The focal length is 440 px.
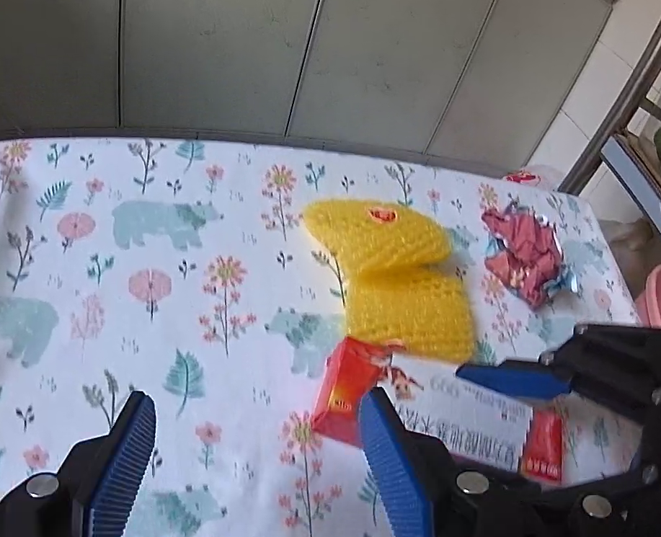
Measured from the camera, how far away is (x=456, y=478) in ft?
0.26

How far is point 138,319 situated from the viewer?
202 mm

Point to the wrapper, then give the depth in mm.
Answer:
[527, 252], 278 mm

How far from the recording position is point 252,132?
1033 mm

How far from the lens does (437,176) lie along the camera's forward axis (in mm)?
338

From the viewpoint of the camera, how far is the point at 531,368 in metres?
0.20

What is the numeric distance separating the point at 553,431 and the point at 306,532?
0.14m

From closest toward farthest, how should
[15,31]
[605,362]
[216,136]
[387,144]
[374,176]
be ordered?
[605,362]
[374,176]
[15,31]
[216,136]
[387,144]

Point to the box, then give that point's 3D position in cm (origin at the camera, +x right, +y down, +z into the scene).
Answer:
(347, 391), at (0.8, 5.3, 18.8)

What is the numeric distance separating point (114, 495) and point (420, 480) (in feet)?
0.20

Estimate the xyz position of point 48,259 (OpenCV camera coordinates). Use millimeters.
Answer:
(-150, -6, 205)

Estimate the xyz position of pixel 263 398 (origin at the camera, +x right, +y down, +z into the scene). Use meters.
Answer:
(-0.030, 0.060, 0.198)

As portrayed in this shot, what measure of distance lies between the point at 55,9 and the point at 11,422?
86.5 cm

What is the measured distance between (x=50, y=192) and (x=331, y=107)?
884 millimetres

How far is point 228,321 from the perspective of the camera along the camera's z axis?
217 mm

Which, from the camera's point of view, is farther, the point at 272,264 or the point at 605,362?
the point at 272,264

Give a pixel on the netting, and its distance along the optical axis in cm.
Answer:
(397, 277), 25.2 cm

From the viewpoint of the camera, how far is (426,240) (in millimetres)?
251

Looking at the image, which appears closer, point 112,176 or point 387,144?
point 112,176

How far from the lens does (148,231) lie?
0.779 feet
